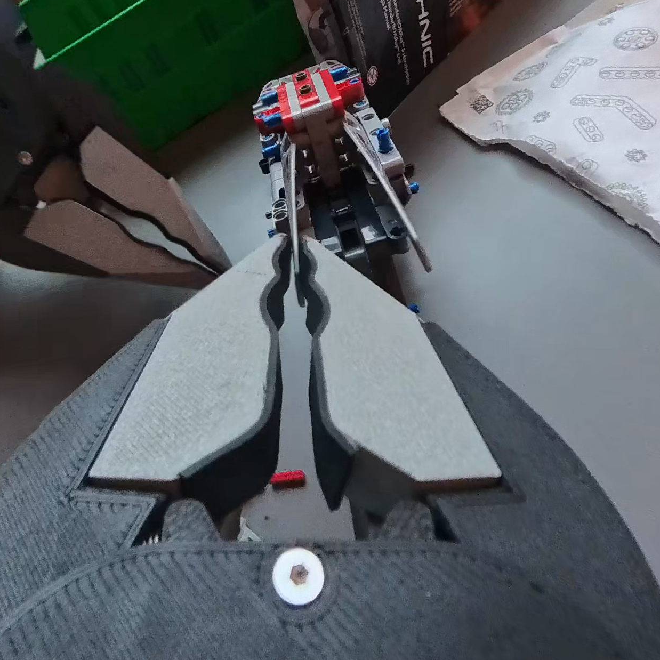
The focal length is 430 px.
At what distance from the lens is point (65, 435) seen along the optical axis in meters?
0.069

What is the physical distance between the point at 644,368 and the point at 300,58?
0.347 meters

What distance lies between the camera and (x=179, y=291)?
10.57 inches

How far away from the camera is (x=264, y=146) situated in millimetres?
187

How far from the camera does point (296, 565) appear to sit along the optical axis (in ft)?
0.182

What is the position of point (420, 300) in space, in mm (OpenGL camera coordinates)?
(44, 16, -218)

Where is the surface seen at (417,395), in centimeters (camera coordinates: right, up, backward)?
(1.5, -1.1, -8.1)

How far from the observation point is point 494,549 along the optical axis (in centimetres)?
6.2

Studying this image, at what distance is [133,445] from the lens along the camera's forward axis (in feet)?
0.227

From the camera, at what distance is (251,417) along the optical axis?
0.075 m

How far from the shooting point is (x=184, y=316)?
9.5 centimetres

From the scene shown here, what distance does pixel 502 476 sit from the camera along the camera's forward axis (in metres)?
0.070

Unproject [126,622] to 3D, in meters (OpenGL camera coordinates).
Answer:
(-0.022, -0.031, -0.048)
